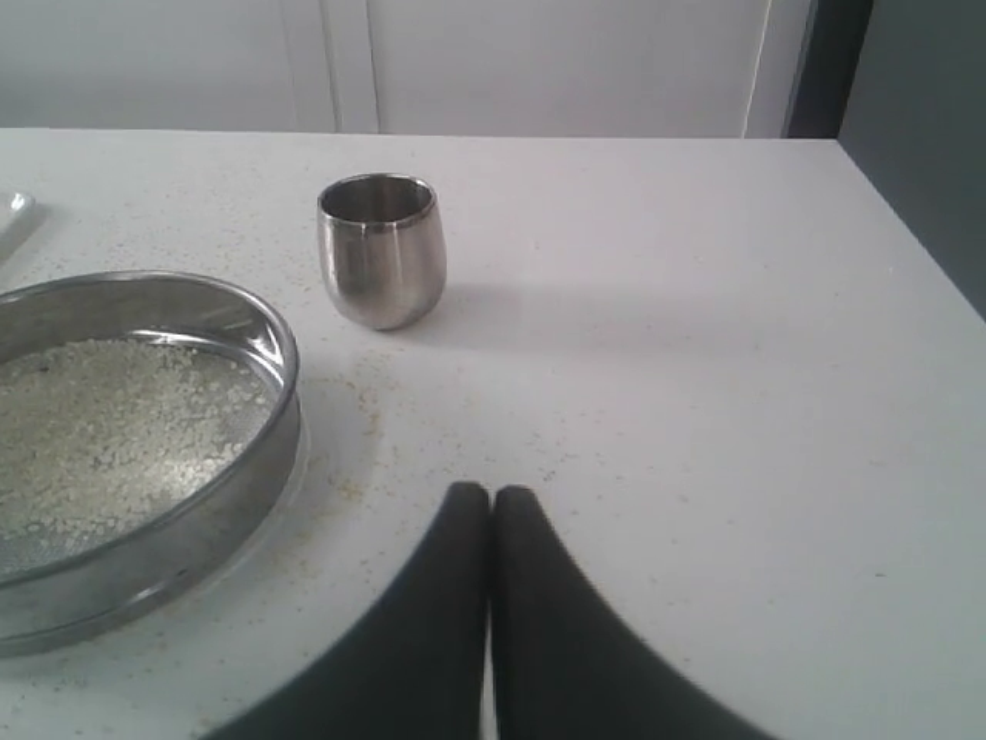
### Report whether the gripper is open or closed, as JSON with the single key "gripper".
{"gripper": "closed"}

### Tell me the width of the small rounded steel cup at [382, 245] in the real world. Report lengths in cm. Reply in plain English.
My estimate is 7.1 cm.

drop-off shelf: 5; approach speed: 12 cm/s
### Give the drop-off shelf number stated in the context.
Shelf 5

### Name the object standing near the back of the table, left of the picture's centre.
A small rounded metal cup

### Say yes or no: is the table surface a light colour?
Yes, it's whitish.

